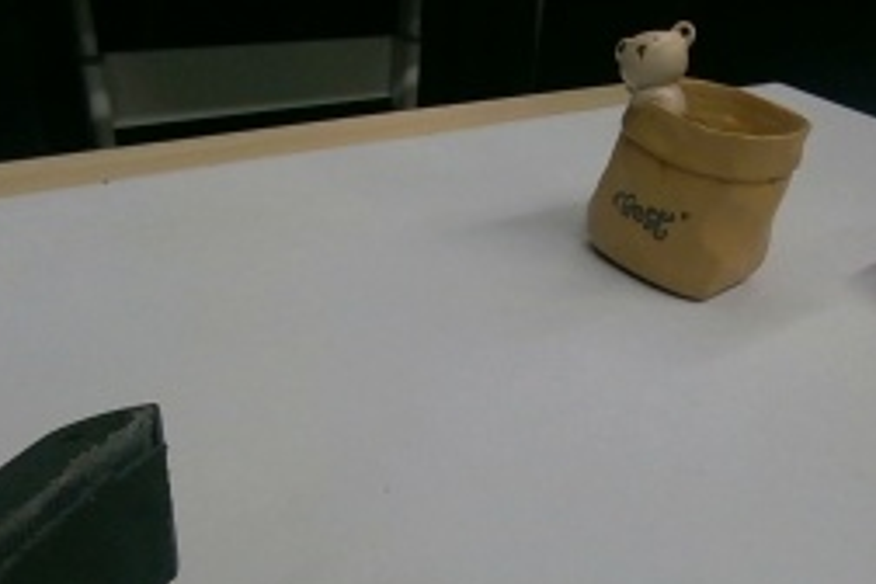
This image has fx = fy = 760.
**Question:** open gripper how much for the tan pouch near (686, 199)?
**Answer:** 7.7 cm

